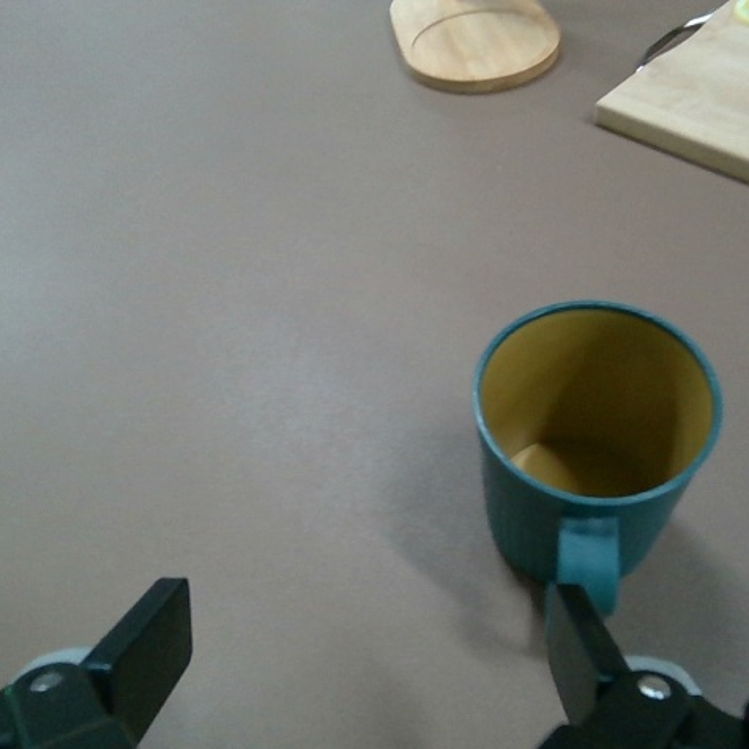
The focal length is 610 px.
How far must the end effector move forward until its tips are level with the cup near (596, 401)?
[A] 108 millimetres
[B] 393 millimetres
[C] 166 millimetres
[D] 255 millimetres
[A]
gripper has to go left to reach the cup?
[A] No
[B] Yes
[A]
